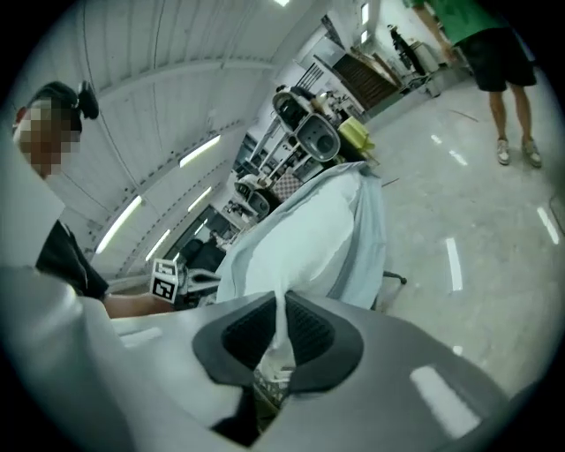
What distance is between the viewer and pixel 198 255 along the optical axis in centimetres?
136.6

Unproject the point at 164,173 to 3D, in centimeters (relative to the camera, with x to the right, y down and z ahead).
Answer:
(-240.0, -108.6, 210.8)

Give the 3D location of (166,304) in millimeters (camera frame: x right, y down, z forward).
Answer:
(-280, 190, 235)

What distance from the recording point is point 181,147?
222.6cm

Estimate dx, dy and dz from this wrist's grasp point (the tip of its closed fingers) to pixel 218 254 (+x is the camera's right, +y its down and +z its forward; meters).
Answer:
(-0.763, 0.296, 1.415)

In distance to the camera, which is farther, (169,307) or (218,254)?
(218,254)

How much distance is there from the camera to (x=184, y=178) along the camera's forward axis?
3179 millimetres

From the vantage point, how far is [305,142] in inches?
47.18

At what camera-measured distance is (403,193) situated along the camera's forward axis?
0.934 m

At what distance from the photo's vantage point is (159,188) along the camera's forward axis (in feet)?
7.955

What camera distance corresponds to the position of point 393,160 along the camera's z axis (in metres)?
1.282

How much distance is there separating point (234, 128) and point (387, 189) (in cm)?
406.6

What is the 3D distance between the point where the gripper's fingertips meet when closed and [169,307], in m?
0.339

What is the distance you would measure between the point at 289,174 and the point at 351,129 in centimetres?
158.4

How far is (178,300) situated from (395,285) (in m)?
0.999

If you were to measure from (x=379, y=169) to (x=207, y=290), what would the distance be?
2041 millimetres

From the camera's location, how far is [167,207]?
10.735 feet

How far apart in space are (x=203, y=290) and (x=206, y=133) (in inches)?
146.20

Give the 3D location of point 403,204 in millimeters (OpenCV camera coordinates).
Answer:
(1026, -183, 876)

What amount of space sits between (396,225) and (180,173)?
13.942 ft

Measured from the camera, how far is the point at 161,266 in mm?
251
